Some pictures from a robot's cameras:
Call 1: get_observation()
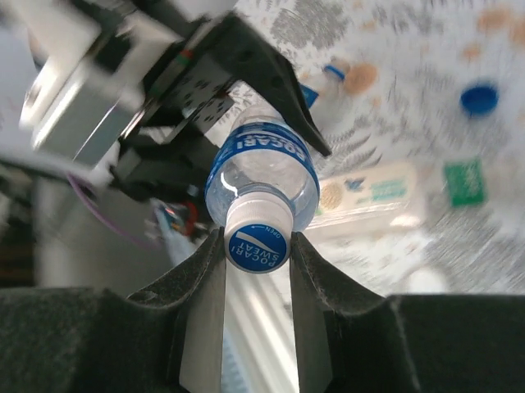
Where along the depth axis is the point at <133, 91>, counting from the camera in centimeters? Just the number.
12.3
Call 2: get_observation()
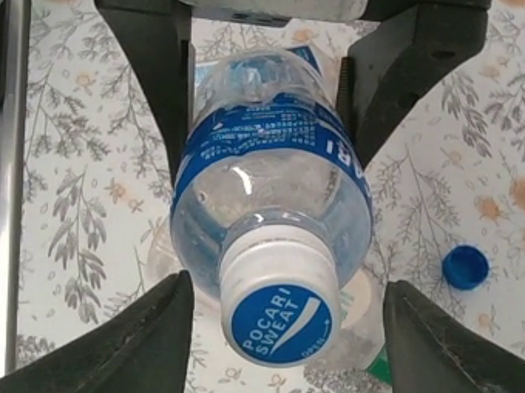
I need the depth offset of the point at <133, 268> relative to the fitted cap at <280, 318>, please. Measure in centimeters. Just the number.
26.0
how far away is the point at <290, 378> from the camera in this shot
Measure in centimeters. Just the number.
38.2
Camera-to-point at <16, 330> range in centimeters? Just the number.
37.9
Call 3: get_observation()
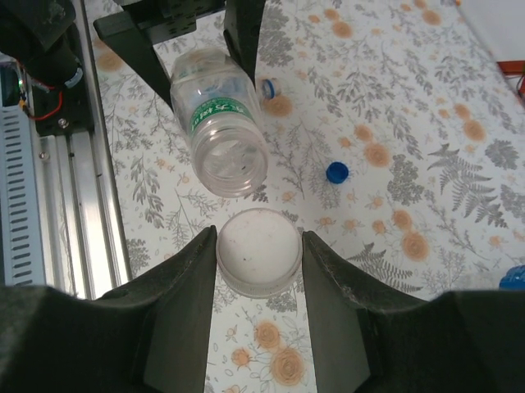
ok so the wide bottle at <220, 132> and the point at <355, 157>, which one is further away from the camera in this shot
point at <355, 157>
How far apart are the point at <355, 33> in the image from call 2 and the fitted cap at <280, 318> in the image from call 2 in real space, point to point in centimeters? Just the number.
42.0
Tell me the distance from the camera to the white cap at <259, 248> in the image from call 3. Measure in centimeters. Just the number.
14.7
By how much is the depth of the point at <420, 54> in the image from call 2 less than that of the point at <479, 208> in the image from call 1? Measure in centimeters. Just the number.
10.7
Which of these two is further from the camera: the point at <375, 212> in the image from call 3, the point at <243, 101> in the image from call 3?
point at <375, 212> in the image from call 3
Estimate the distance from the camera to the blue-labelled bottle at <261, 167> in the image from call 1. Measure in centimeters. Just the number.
16.2
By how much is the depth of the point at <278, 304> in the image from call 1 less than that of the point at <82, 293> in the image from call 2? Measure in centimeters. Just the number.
35.0
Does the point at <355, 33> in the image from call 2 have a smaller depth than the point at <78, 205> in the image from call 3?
No.
